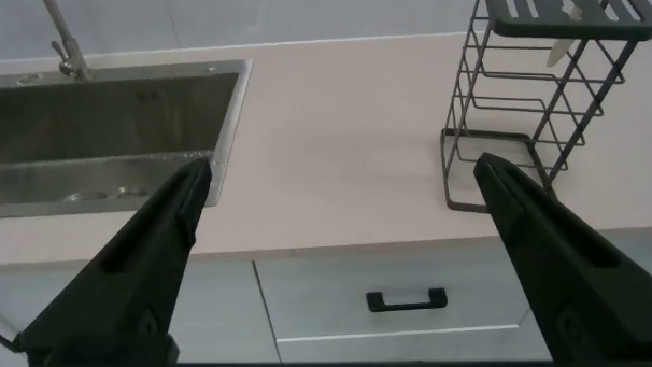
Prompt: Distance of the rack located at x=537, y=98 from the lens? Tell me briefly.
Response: Around 22.0 inches.

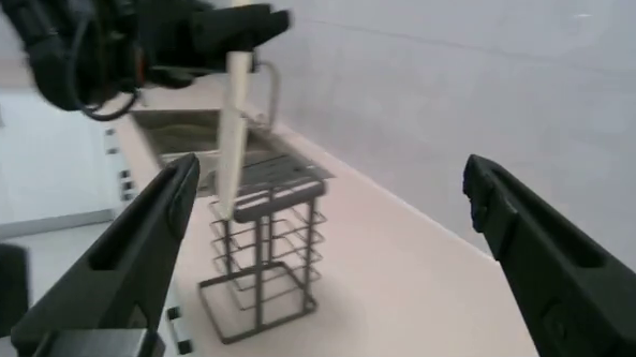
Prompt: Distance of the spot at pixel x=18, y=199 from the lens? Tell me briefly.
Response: Around 59.1 inches.

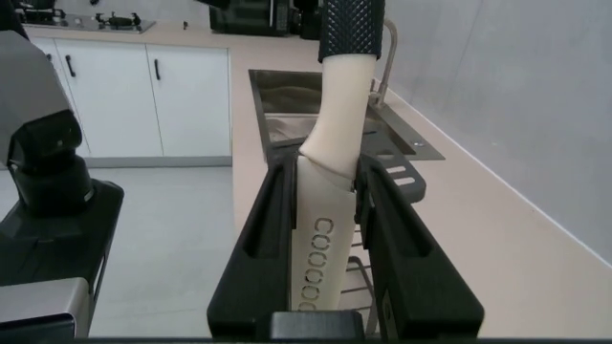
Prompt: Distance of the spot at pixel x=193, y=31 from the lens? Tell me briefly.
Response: Around 66.5 inches.

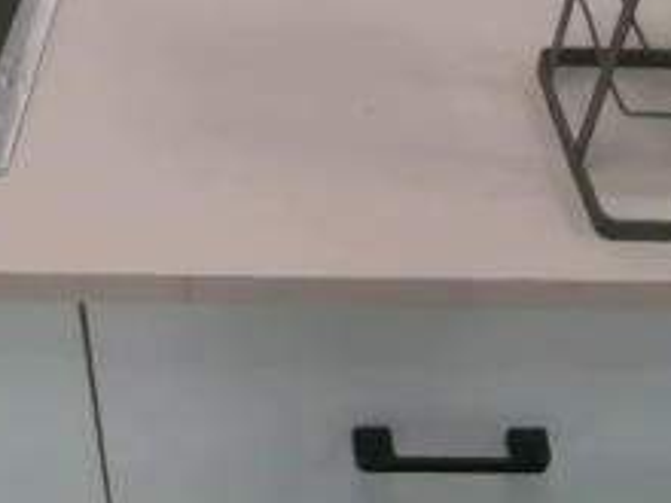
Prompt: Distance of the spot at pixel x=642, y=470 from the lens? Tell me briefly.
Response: Around 21.1 inches.

